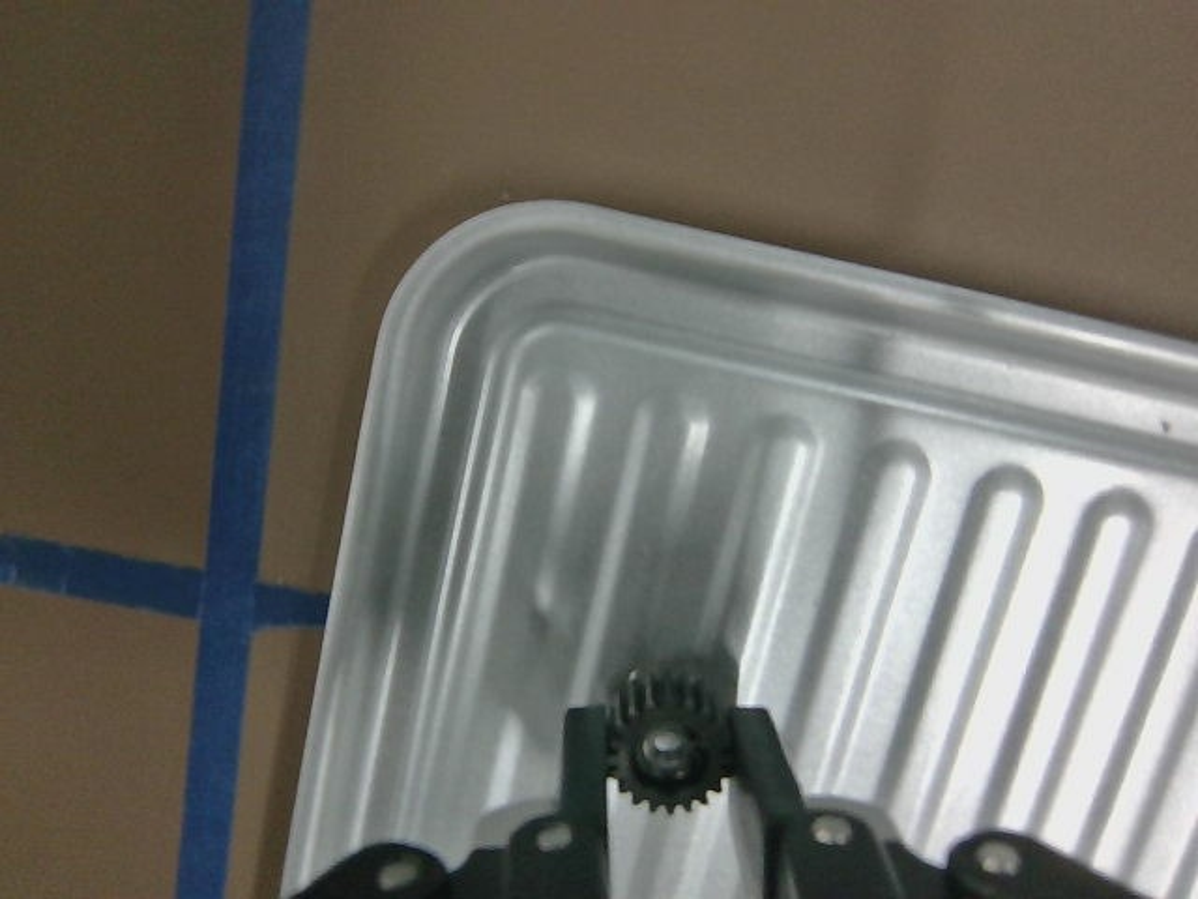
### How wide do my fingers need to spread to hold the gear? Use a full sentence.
Width-wise, the gear comes in at 2.0 cm.

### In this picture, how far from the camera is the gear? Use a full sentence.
The distance from the camera to the gear comes out to 14.6 cm.

